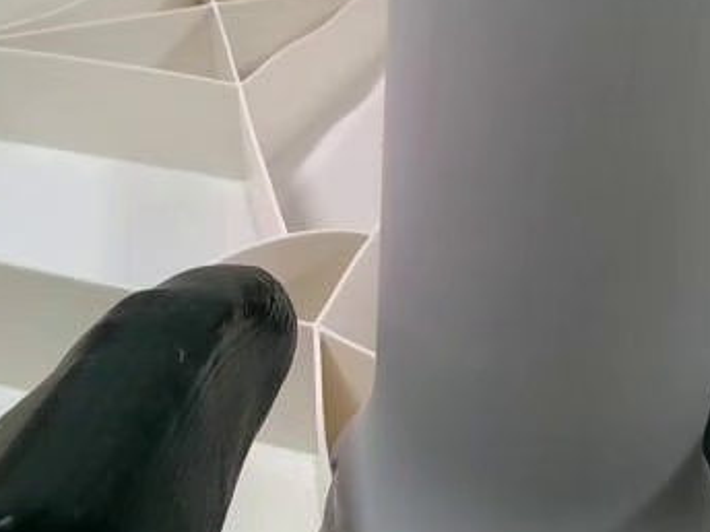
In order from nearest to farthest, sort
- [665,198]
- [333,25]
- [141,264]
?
[665,198]
[141,264]
[333,25]

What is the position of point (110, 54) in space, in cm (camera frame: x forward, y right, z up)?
(32.3, -9.0, 7.9)

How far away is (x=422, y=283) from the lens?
0.236ft

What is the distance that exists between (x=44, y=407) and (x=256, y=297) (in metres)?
0.028

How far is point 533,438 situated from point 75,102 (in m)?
0.250

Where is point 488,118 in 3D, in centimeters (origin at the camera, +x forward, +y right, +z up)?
(6.1, 1.0, 1.1)

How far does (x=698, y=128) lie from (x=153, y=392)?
47 millimetres

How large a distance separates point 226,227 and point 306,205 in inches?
1.00

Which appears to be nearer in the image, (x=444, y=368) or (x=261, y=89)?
(x=444, y=368)

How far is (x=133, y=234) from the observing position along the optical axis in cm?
25.2

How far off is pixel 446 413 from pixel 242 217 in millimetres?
189

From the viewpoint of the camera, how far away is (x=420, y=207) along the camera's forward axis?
68mm

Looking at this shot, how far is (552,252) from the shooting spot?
0.064 m

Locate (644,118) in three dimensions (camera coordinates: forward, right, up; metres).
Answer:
(0.058, 0.021, 0.011)

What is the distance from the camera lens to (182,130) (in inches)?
10.96

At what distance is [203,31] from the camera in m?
0.341

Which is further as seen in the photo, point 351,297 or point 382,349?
point 351,297

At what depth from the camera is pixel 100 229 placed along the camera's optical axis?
0.833 ft

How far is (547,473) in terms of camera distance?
0.248 ft

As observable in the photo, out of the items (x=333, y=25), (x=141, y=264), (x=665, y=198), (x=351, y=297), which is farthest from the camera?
(x=333, y=25)

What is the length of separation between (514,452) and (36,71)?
0.847ft

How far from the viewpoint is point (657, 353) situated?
0.228 feet

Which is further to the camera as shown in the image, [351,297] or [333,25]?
[333,25]
